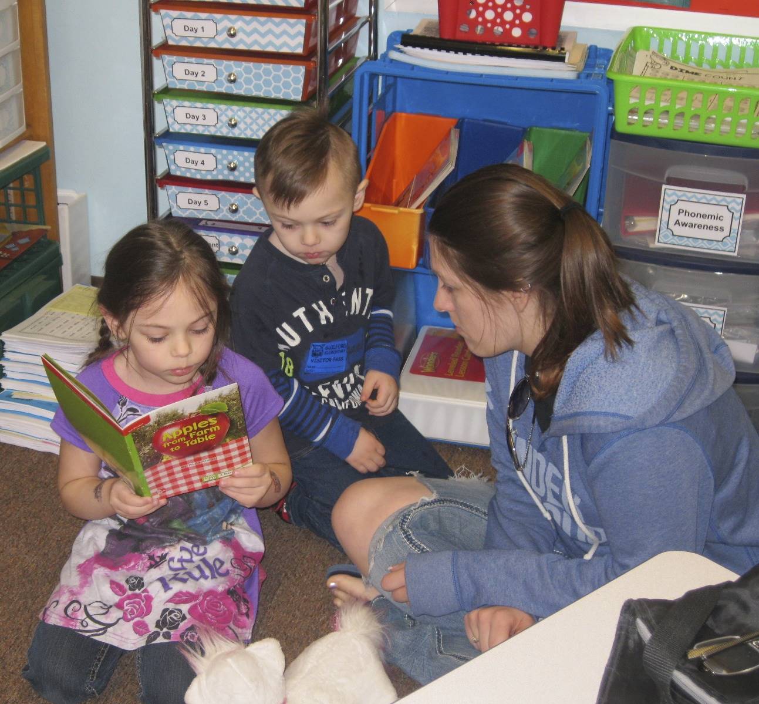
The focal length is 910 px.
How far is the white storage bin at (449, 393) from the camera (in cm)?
180.7
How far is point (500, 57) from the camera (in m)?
1.640
